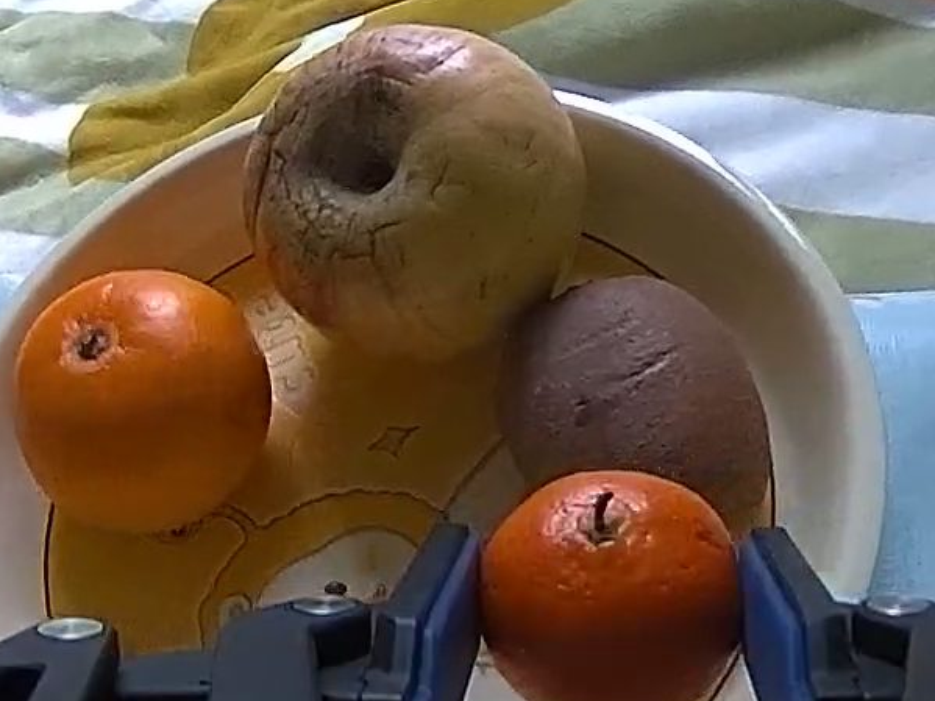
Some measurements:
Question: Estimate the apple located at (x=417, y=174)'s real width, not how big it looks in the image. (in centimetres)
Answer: Probably around 6.8 cm.

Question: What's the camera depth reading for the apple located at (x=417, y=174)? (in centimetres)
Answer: Roughly 22.0 cm from the viewpoint.

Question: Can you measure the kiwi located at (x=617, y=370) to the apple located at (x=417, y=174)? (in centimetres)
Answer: It comes to 5.3 cm.

